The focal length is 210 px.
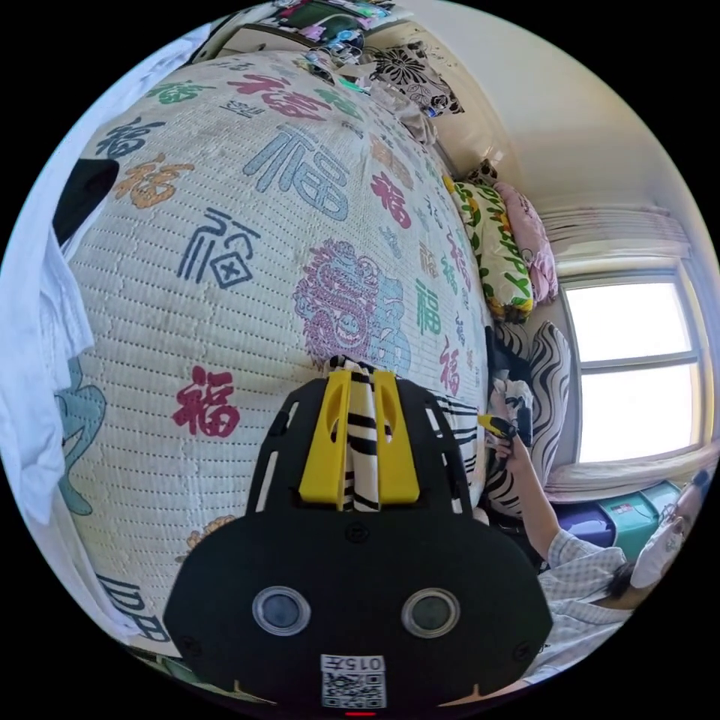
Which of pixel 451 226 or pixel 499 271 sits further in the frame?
pixel 499 271

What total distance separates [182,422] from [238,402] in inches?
1.58

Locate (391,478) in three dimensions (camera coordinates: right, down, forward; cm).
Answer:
(0.9, 3.8, 6.5)

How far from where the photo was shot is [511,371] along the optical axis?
767 mm

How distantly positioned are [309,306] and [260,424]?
102 millimetres

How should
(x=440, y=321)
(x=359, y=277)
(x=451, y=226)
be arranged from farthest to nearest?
1. (x=451, y=226)
2. (x=440, y=321)
3. (x=359, y=277)

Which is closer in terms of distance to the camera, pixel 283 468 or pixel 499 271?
pixel 283 468

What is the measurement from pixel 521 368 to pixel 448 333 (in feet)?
2.170

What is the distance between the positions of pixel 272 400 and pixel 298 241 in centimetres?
13.9

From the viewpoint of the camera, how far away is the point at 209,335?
11.3cm

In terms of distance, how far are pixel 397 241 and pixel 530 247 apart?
3.298ft

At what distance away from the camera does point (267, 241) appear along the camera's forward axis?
5.58 inches

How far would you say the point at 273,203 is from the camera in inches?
5.63

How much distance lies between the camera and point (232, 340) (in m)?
0.124

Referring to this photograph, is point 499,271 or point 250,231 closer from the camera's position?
point 250,231

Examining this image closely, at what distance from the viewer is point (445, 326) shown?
1.275 ft

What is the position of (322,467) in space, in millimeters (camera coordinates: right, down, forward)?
(-15, 36, 68)

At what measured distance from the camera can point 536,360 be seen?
794mm

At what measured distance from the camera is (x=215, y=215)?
10.7cm

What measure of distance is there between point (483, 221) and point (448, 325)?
0.901 metres

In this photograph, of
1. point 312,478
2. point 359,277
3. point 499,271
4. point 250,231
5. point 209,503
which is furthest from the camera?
point 499,271

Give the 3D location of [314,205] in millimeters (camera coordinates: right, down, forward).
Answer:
(-53, -170, 179)

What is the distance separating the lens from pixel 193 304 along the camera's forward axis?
10.4 centimetres
